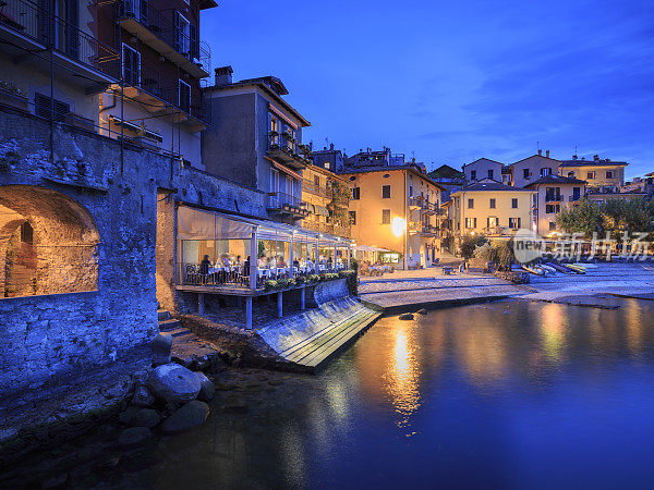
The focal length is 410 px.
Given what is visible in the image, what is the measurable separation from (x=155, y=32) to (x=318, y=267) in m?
13.1

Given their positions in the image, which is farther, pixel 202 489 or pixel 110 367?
pixel 110 367

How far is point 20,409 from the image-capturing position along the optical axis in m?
8.90

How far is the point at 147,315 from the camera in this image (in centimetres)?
1278

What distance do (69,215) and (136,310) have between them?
11.1 ft

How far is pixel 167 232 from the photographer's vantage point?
1542 cm

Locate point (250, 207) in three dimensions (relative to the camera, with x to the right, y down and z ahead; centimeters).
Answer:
(-410, -200, 2167)

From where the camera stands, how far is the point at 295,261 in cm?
2010

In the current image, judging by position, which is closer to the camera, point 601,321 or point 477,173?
point 601,321

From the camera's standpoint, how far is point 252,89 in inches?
907

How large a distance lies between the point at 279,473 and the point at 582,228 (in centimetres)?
4912

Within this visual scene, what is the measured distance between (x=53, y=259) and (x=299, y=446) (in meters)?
8.85

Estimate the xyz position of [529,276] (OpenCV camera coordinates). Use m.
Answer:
(18.90, 2.91, 38.62)

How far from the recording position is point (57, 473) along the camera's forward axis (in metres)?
7.87

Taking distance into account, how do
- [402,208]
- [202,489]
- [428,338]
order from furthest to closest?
[402,208], [428,338], [202,489]

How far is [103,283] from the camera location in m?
11.5

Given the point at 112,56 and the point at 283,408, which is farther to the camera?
the point at 112,56

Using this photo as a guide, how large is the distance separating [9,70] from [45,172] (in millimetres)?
5135

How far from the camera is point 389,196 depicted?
41.7m

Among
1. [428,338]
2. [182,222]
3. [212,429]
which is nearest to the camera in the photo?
[212,429]

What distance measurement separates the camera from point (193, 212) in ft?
50.8

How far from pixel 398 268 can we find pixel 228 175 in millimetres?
22870

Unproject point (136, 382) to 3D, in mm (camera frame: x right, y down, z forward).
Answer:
(-5016, 3633, 10670)
